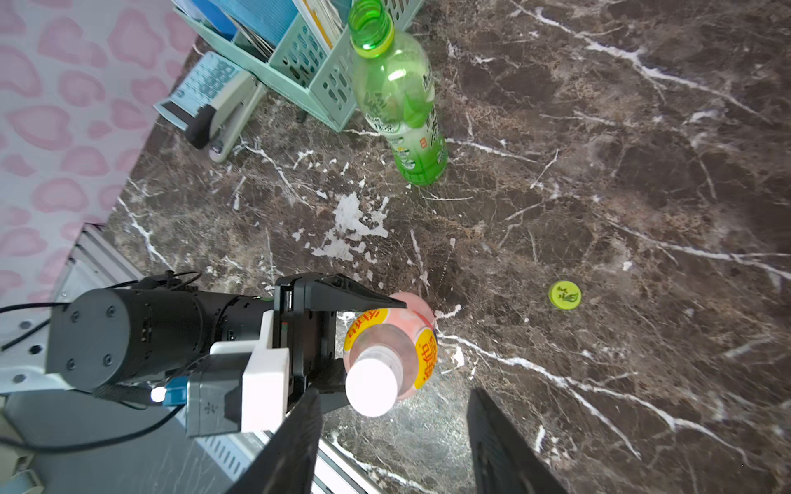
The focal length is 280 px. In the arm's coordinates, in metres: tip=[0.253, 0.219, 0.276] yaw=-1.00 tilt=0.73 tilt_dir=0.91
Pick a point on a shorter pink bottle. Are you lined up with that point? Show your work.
Shorter pink bottle: at (391, 340)
Where the gripper would land, going straight down: (440, 354)
Offset right in the image ≈ -0.028 m
Offset up in the image ≈ 0.012 m
Image right, in the arm's axes = (cos(yaw), sin(yaw)) = (cos(-1.00), sin(-1.00)) = (0.540, -0.841)
Image up, in the arm's axes = (-sin(yaw), cos(yaw)) = (0.841, 0.540)
Move = offset right × image right + offset up × image up = -0.028 × (0.540, -0.841) + 0.012 × (0.841, 0.540) = (-0.005, 0.030) m
Goal = tip + move = (0.253, 0.219) + (-0.005, 0.030) = (0.248, 0.249) m
Distance to move = √((-0.005)² + 0.030²) = 0.030 m
Lined up (within 0.02 m)? 0.030 ≥ 0.02, so no
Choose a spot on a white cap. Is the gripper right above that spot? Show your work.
White cap: at (375, 378)
Where the gripper would land, going straight down: (440, 354)
Offset right in the image ≈ -0.027 m
Offset up in the image ≈ -0.004 m
Image right, in the arm's axes = (cos(yaw), sin(yaw)) = (cos(-1.00), sin(-1.00)) = (0.540, -0.841)
Image up, in the arm's axes = (-sin(yaw), cos(yaw)) = (0.841, 0.540)
Move = offset right × image right + offset up × image up = -0.027 × (0.540, -0.841) + (-0.004) × (0.841, 0.540) = (-0.018, 0.021) m
Goal = tip + move = (0.253, 0.219) + (-0.018, 0.021) = (0.235, 0.240) m
Distance to move = √((-0.018)² + 0.021²) = 0.028 m
Lined up (within 0.02 m)? 0.028 ≥ 0.02, so no
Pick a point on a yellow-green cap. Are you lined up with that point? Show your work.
Yellow-green cap: at (564, 292)
Where the gripper would land, going straight down: (440, 354)
Offset right in the image ≈ 0.123 m
Offset up in the image ≈ 0.052 m
Image right, in the arm's axes = (cos(yaw), sin(yaw)) = (cos(-1.00), sin(-1.00)) = (0.540, -0.841)
Image up, in the arm's axes = (-sin(yaw), cos(yaw)) = (0.841, 0.540)
Move = offset right × image right + offset up × image up = 0.123 × (0.540, -0.841) + 0.052 × (0.841, 0.540) = (0.110, -0.075) m
Goal = tip + move = (0.253, 0.219) + (0.110, -0.075) = (0.363, 0.144) m
Distance to move = √(0.110² + (-0.075)²) = 0.133 m
Lined up (within 0.02 m)? 0.133 ≥ 0.02, so no
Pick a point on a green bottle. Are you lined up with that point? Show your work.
Green bottle: at (391, 81)
Where the gripper would land, going straight down: (440, 354)
Offset right in the image ≈ -0.026 m
Offset up in the image ≈ 0.188 m
Image right, in the arm's axes = (cos(yaw), sin(yaw)) = (cos(-1.00), sin(-1.00)) = (0.540, -0.841)
Image up, in the arm's axes = (-sin(yaw), cos(yaw)) = (0.841, 0.540)
Move = offset right × image right + offset up × image up = -0.026 × (0.540, -0.841) + 0.188 × (0.841, 0.540) = (0.144, 0.123) m
Goal = tip + move = (0.253, 0.219) + (0.144, 0.123) = (0.397, 0.342) m
Distance to move = √(0.144² + 0.123²) = 0.189 m
Lined up (within 0.02 m)? 0.189 ≥ 0.02, so no
